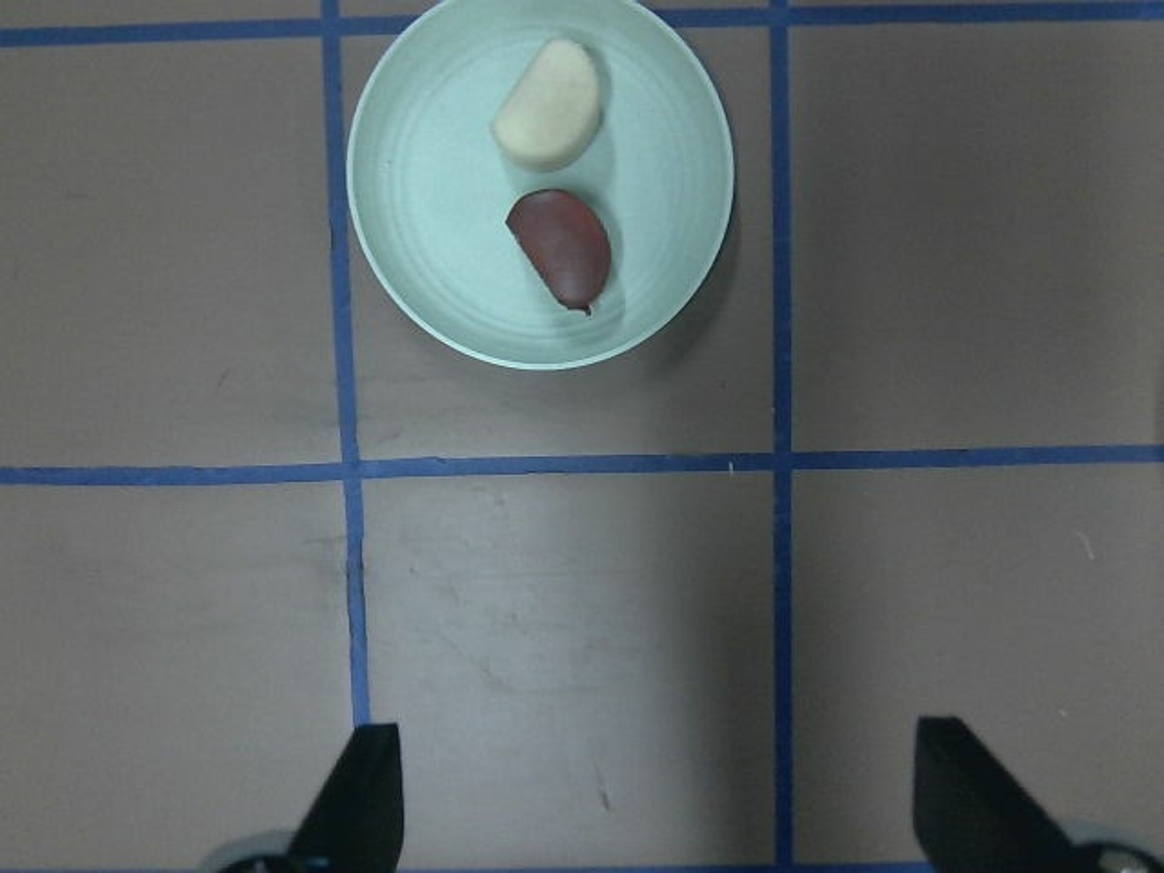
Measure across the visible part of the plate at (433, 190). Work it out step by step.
Real span ~ 20.0 cm
Opposite edges: (348, 184), (732, 184)
Span in pixels = 732 - 348 = 384 px
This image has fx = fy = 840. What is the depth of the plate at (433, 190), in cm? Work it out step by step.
Depth = focal length * real span / span in pixels = 840 * 20.0 / 384 = 43.8 cm
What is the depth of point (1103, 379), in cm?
46.5
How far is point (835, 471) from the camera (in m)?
0.472
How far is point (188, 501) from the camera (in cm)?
47.7
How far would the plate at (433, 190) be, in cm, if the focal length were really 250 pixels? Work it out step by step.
Depth = focal length * real span / span in pixels = 250 * 20.0 / 384 = 13.0 cm
